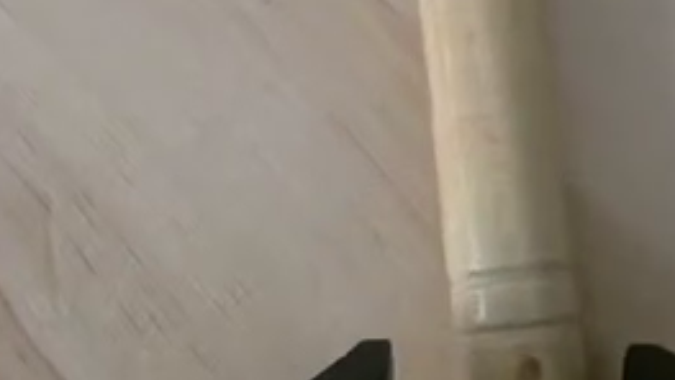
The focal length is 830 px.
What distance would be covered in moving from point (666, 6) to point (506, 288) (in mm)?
54

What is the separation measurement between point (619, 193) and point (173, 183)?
7.0 cm

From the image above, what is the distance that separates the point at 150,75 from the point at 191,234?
28 millimetres

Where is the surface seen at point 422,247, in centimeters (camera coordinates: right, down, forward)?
(1.3, 0.9, 12.7)

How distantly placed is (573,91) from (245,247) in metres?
0.06

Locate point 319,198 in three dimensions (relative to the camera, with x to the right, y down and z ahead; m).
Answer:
(-0.002, 0.002, 0.132)

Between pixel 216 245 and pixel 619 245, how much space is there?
0.06 m

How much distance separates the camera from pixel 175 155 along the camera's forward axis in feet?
0.45

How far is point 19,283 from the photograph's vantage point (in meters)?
0.14

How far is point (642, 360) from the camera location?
3.75 inches

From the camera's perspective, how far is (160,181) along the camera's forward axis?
13.8cm

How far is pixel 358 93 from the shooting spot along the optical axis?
0.13 metres

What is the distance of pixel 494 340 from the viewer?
0.11 m

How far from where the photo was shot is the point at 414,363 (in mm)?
124

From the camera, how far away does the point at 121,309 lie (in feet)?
0.44

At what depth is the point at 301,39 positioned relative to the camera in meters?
0.14

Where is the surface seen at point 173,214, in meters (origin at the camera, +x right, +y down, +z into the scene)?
(-0.026, 0.004, 0.136)
